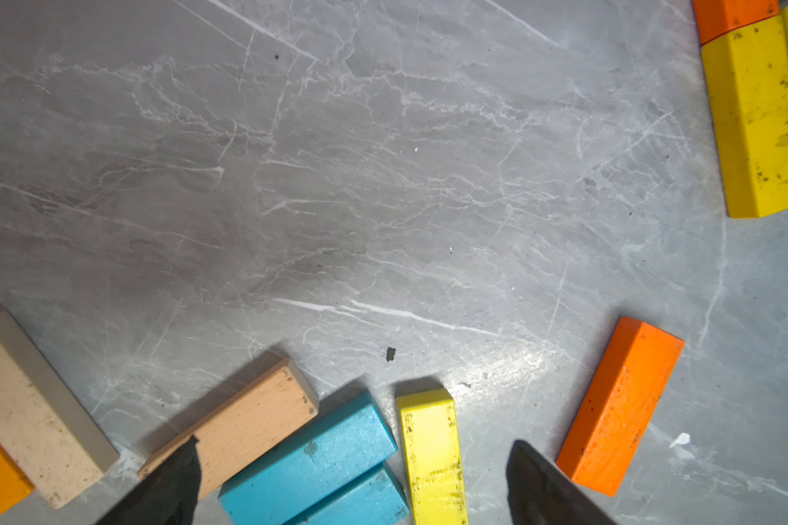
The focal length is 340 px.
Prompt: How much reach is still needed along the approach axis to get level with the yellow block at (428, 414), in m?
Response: About 0.060 m.

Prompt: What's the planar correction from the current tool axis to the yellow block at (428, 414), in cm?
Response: The in-plane displacement from the gripper axis to the yellow block at (428, 414) amounts to 3.7 cm to the right and 5.1 cm down.

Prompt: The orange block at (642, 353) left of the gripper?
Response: No

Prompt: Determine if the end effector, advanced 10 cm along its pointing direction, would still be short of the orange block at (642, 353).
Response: No

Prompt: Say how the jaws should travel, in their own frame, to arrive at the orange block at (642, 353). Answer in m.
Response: You'd move 0.153 m to the right, 0.030 m down and 0.079 m forward.

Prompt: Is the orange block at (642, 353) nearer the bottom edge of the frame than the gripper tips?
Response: No.

